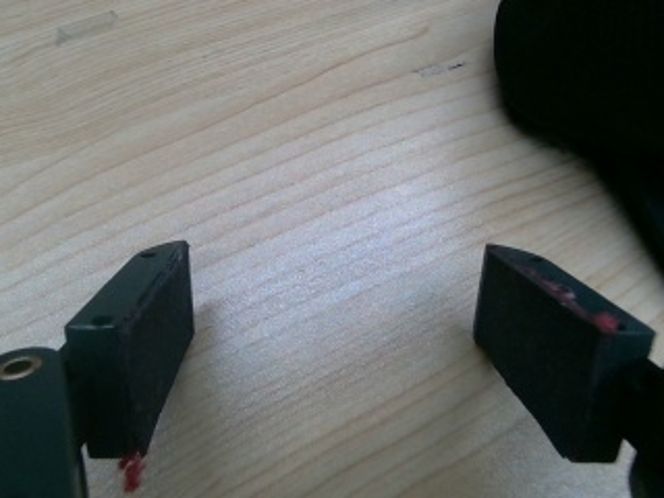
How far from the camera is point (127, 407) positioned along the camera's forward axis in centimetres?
7.1

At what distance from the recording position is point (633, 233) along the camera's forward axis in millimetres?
185

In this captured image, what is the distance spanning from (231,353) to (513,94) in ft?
0.51

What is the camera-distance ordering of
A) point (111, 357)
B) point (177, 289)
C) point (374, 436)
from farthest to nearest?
point (374, 436)
point (177, 289)
point (111, 357)

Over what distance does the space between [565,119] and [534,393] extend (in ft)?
0.43

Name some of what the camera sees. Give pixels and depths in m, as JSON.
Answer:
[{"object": "cap", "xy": [619, 102], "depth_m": 0.166}]

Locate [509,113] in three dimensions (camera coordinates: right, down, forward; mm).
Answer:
(77, -59, 203)

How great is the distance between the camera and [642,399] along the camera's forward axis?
0.07 m

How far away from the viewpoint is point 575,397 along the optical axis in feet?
0.27

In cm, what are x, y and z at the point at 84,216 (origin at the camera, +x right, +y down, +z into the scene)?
(-8.7, -1.1, 15.1)

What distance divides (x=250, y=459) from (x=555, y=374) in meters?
0.08

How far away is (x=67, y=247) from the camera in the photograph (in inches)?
5.70

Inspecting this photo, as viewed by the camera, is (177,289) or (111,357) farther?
(177,289)

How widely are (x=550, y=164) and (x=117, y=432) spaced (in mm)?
187

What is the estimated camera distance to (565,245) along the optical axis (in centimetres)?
17.8

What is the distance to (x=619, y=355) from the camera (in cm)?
7.6

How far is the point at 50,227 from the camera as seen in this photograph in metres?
0.15

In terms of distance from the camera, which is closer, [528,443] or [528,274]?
[528,274]
